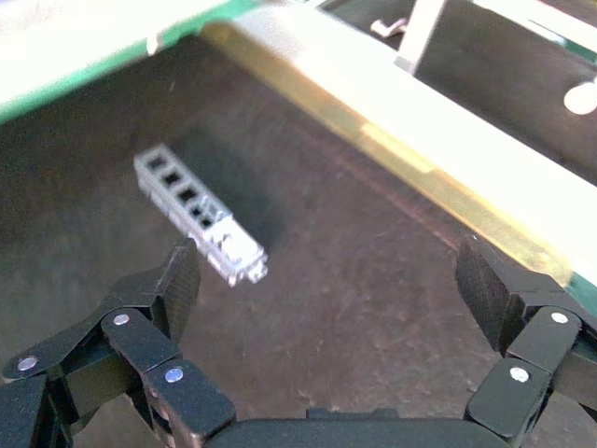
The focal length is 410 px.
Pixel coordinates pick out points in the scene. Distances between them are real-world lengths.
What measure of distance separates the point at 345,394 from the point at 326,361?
0.025 metres

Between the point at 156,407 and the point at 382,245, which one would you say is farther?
the point at 382,245

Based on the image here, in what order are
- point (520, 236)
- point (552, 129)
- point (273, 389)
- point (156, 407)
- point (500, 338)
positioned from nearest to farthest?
point (156, 407) → point (500, 338) → point (273, 389) → point (520, 236) → point (552, 129)

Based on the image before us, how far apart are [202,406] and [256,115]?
352mm

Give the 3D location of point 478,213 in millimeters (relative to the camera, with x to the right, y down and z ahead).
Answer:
(166, -10, 373)

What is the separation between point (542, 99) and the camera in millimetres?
1148

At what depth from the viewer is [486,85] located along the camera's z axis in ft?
3.666

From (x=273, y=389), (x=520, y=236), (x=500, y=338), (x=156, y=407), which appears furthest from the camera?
(x=520, y=236)

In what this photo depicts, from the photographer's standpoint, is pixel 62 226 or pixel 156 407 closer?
pixel 156 407

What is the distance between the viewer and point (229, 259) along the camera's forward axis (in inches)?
11.85

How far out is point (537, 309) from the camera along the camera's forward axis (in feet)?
0.365

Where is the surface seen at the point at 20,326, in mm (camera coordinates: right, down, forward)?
(-182, 67, 264)

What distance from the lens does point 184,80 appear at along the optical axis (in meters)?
0.409

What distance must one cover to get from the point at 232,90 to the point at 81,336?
1.157 ft

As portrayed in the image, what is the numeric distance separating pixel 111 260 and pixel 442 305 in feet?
0.833

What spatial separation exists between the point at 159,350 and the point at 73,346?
0.023 meters

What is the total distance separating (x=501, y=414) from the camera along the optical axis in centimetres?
7.3

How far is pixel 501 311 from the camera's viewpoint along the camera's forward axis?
4.84 inches

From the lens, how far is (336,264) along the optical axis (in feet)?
1.060

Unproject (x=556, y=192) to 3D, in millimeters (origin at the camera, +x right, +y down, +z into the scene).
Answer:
(282, -34, 438)

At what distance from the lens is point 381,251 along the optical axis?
335 millimetres

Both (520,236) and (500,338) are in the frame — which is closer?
(500,338)

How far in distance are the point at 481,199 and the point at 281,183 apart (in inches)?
7.51
